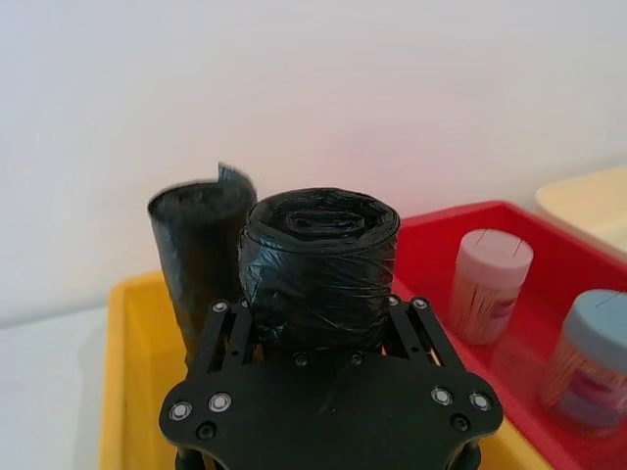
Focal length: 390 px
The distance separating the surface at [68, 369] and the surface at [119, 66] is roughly 22.1 centimeters.
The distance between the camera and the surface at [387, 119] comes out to 36.4 centimeters.
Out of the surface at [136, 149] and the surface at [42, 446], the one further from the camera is the surface at [136, 149].
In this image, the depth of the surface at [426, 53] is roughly 34.8 centimeters.
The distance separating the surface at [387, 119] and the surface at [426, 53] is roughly 6.7 centimeters.
